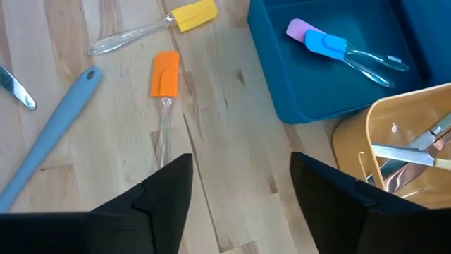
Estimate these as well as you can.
### If the photo were rotated 360 degrees, which side would the grey handle seen at (80, 92) end up on, right or left?
Left.

### For someone facing the camera, would it be right to tell them the pale wooden handle seen at (442, 163) is on their left compared to the grey handle seen at (80, 92)?
Yes.

### If the gripper ignored the item closer to the image's top edge, which of the grey handle seen at (80, 92) or the pale wooden handle seen at (442, 163) would it pick?
The pale wooden handle.

### If only the left half of the picture were blacked out, would the pale wooden handle seen at (442, 163) be mostly blacked out too?
No.

